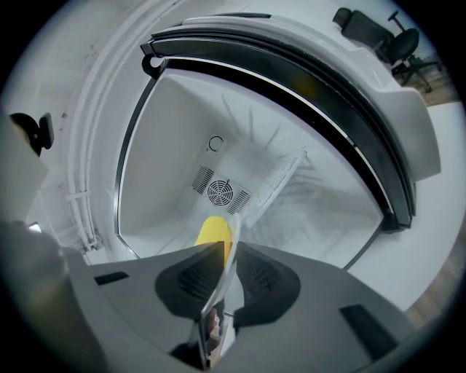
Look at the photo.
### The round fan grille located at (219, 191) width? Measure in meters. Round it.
Approximately 0.08m

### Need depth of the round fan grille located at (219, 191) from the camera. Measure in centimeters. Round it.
Approximately 34cm

